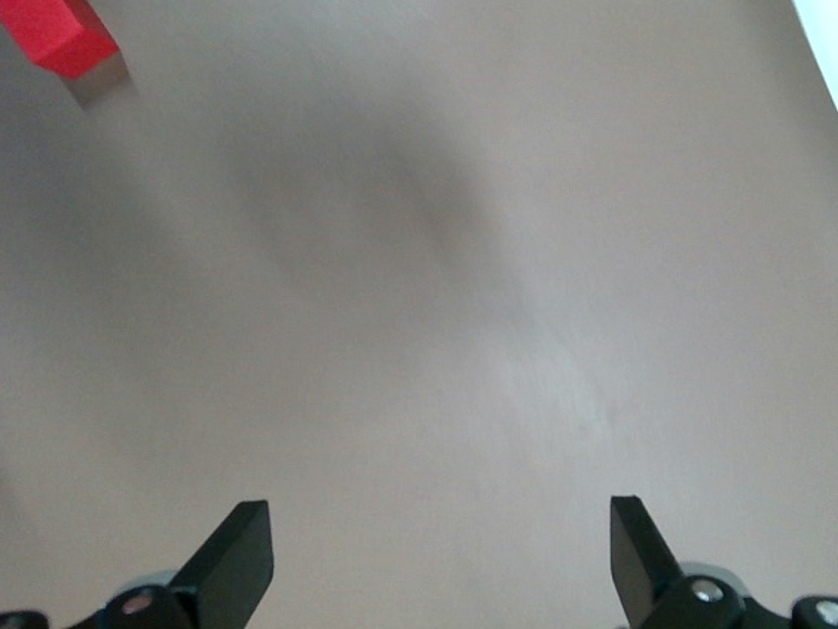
Depth-wise, along the approach, the red cube at pixel (55,30) lies in front of the fingers by 0.166 m.
Viewed through the wrist-mounted camera, the red cube at pixel (55,30) is displaced vertically from the gripper's boresight by 0.185 m up.
In the left-right direction, the red cube at pixel (55,30) is displaced from the claw by 0.214 m left.
